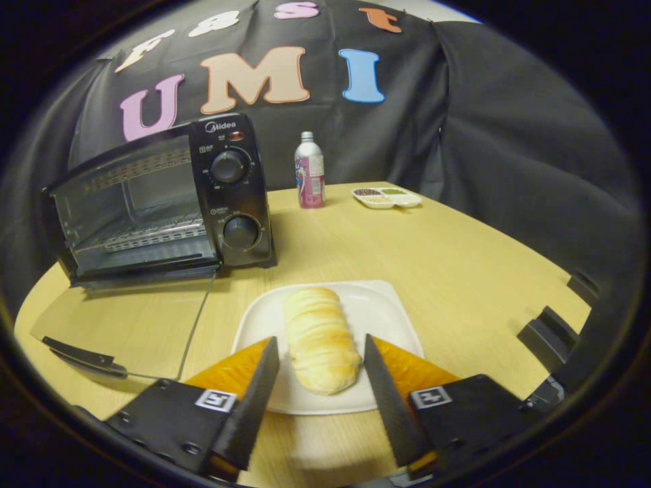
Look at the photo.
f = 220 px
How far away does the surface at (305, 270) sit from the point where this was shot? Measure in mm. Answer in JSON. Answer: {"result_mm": 279}
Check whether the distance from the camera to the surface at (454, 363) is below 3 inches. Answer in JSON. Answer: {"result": false}
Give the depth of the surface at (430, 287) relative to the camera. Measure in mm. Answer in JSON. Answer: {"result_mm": 220}
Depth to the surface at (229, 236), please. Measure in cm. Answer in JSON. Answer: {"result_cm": 22.5}
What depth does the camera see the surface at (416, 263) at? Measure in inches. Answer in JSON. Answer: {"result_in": 10.6}
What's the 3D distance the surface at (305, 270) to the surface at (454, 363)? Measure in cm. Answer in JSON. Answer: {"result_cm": 20.9}
